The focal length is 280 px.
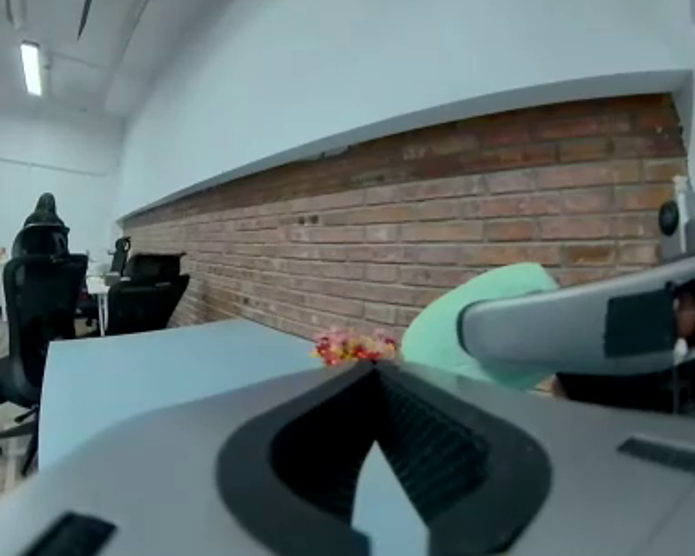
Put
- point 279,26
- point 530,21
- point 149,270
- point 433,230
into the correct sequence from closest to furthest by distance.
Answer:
point 530,21, point 433,230, point 279,26, point 149,270

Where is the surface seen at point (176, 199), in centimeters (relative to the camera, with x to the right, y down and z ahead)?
(-127.2, -53.5, 184.6)

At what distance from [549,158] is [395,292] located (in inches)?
21.21

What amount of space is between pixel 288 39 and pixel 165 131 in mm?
1585

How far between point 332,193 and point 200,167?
0.870 meters

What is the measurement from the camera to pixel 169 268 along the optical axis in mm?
1394

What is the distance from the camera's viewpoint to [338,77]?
2.261 ft

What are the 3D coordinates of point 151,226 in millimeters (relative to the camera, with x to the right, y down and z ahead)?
(-2000, -445, 2513)

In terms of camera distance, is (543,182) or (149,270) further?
(149,270)

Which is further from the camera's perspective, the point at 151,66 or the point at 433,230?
the point at 151,66

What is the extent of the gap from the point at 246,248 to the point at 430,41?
1127 millimetres

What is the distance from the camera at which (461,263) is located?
66.4 cm

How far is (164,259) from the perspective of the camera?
1.321m

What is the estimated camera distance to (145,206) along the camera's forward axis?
225.0 cm

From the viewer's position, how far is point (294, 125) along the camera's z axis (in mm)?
821

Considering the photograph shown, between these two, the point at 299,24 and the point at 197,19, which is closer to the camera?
the point at 299,24

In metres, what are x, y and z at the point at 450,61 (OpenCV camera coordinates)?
(0.228, -0.489, 0.480)

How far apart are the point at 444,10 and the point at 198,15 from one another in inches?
99.40

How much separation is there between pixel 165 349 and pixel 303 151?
81.8cm

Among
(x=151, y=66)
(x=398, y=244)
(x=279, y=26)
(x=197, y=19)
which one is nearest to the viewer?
(x=398, y=244)

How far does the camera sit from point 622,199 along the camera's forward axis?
408mm

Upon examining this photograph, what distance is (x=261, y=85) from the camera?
0.948m

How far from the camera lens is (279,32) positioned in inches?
34.37
